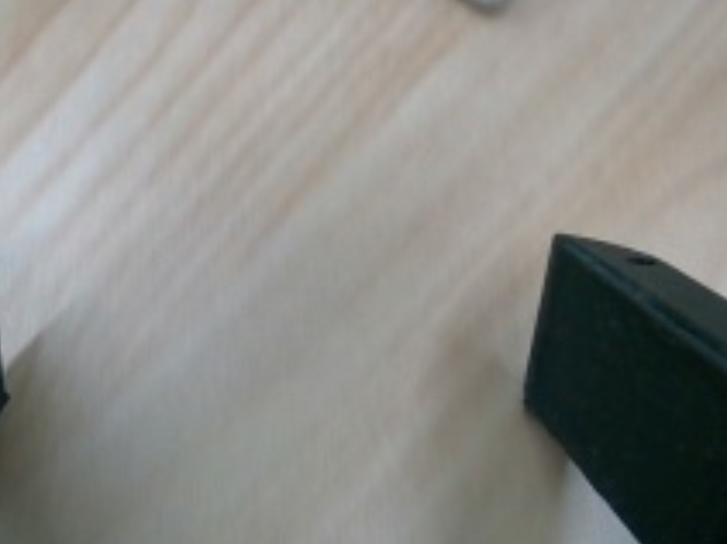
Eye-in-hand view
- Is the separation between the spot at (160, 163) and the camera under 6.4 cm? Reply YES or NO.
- NO
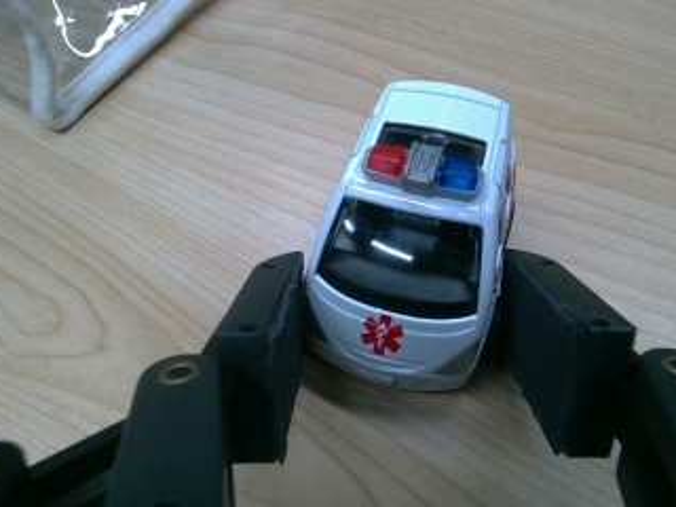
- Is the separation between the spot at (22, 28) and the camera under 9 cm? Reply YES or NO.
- NO
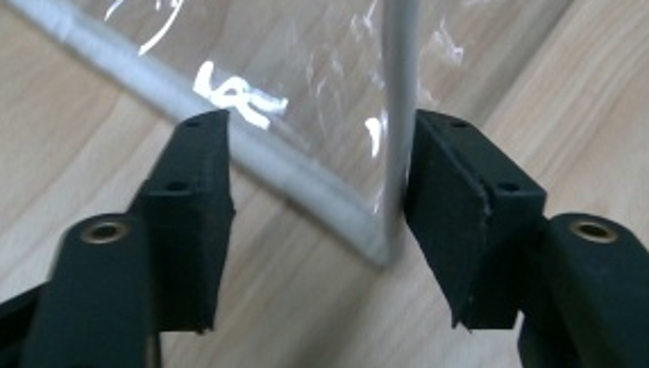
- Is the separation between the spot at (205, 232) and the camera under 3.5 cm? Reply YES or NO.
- NO
